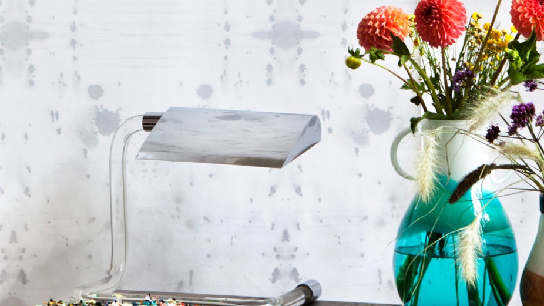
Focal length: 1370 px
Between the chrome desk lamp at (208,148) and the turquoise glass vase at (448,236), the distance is 0.5 metres.
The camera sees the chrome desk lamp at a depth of 2.3 metres.
